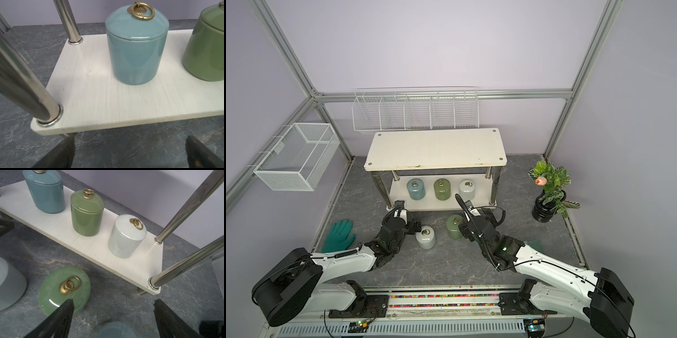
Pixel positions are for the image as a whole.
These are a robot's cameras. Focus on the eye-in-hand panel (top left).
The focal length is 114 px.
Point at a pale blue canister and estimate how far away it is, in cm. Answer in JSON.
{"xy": [136, 49], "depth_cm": 12.2}
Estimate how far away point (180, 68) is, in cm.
19.4
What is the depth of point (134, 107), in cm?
15.0
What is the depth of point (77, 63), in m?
0.203
